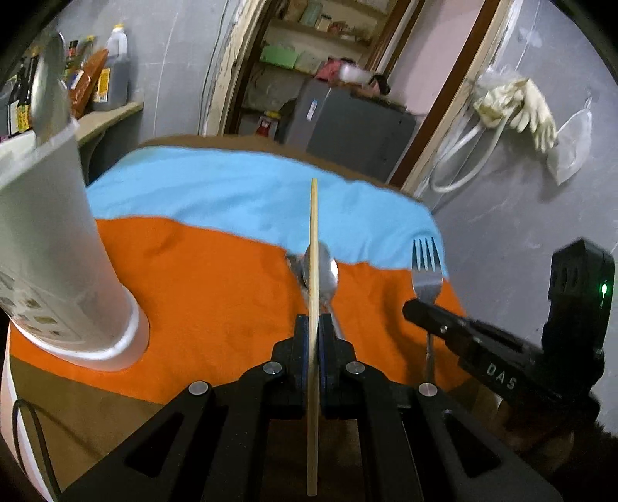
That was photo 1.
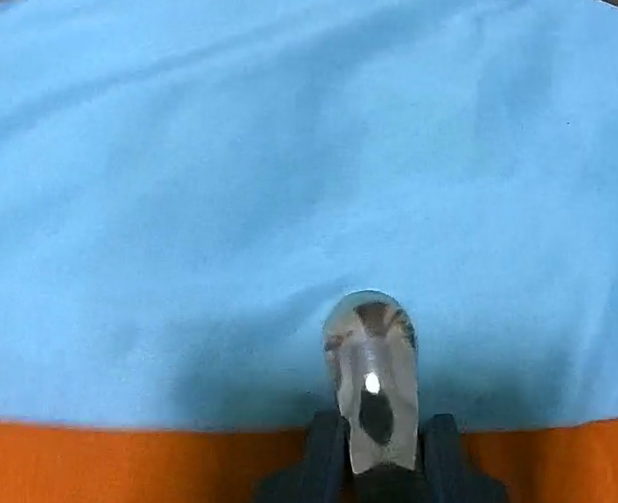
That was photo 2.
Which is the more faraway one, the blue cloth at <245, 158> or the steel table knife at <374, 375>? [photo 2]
the blue cloth
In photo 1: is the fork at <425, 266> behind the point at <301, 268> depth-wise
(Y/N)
N
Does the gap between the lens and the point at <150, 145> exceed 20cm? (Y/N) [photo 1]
Y
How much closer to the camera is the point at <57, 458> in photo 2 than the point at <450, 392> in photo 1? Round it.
6cm
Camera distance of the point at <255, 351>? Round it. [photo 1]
around 15cm
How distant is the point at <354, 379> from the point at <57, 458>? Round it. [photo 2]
around 7cm
